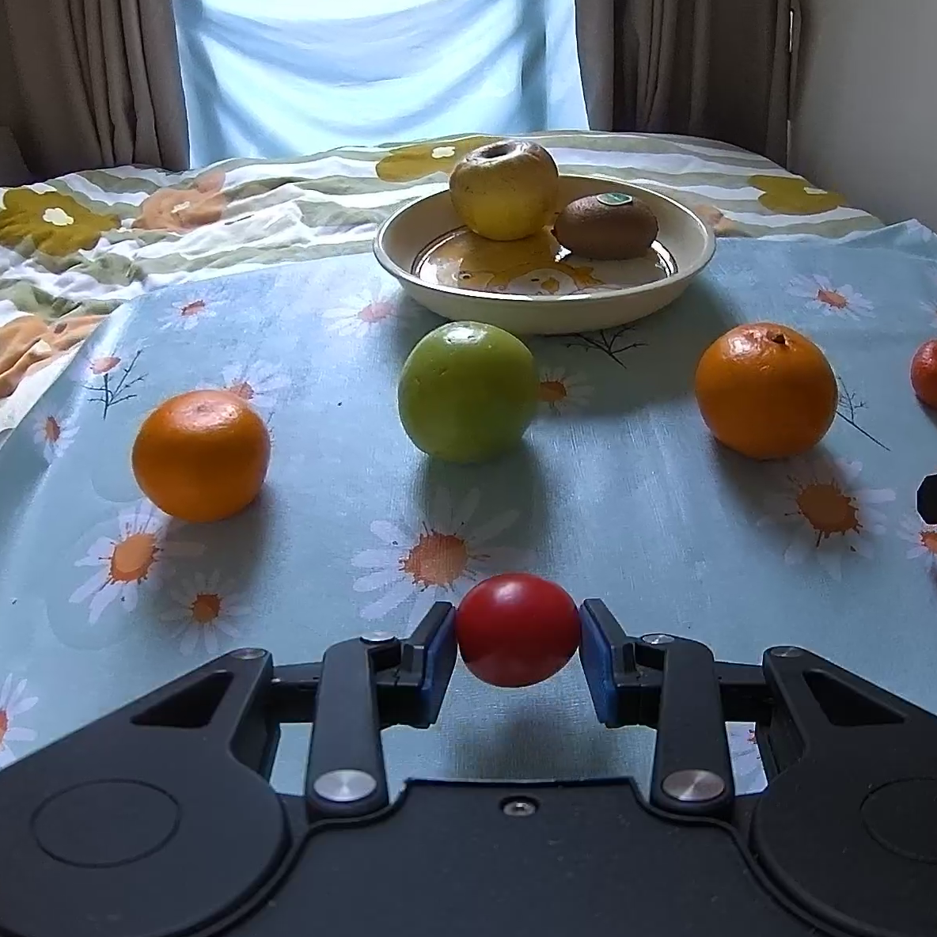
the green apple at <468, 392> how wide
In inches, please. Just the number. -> 2.1
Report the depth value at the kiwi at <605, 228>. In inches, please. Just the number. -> 12.8
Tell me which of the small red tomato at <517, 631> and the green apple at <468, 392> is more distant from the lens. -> green apple
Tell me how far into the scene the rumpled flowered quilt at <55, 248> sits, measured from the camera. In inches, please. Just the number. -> 32.4
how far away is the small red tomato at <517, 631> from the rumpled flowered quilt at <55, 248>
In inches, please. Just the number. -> 48.9
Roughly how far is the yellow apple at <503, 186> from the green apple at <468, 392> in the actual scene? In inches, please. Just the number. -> 7.3
